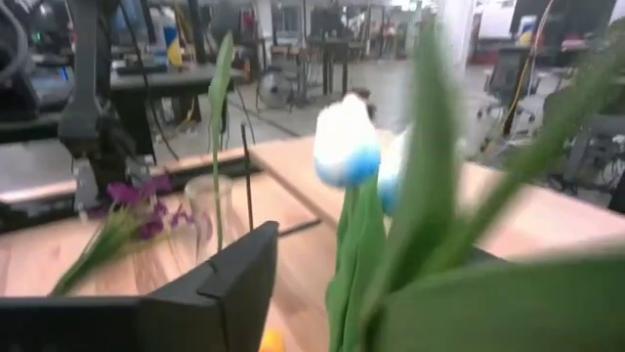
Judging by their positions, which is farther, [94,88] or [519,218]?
[94,88]

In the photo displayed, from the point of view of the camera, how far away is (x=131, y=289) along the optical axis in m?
0.38

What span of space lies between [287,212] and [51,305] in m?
0.51

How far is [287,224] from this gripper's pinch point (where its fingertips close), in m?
0.41

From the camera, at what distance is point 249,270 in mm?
73

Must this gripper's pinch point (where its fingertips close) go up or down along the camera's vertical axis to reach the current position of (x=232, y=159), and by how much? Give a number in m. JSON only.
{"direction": "up", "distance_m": 0.058}

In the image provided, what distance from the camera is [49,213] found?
50.8cm

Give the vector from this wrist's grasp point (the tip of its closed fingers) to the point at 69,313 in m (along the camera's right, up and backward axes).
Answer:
(-0.038, 0.003, 0.074)

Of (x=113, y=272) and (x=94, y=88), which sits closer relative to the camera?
(x=113, y=272)

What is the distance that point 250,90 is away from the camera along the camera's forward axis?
481.0 centimetres

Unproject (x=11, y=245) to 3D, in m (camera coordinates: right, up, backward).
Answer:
(-0.441, -0.100, -0.458)

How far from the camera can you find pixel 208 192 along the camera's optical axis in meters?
0.31

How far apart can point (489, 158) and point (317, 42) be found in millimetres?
3065

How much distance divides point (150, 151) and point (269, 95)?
13.141ft

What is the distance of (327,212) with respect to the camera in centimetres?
25.7

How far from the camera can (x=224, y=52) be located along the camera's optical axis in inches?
12.65

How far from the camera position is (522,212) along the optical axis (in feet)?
0.86

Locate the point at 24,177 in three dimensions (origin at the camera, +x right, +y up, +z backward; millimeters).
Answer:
(-2384, -1, -2588)

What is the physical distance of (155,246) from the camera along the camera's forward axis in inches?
17.96

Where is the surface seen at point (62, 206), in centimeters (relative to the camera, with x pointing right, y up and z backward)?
(-41.6, -4.9, -51.8)

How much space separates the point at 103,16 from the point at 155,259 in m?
0.40

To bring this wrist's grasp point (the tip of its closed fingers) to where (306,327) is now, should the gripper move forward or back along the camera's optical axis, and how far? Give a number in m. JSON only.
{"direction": "forward", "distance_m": 0.223}

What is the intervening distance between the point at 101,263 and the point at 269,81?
4679mm

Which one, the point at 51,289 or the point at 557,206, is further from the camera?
the point at 51,289

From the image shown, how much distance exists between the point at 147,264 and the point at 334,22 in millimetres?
4924

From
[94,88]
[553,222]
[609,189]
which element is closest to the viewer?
[553,222]

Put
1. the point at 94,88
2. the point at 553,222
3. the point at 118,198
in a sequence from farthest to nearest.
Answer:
1. the point at 94,88
2. the point at 118,198
3. the point at 553,222
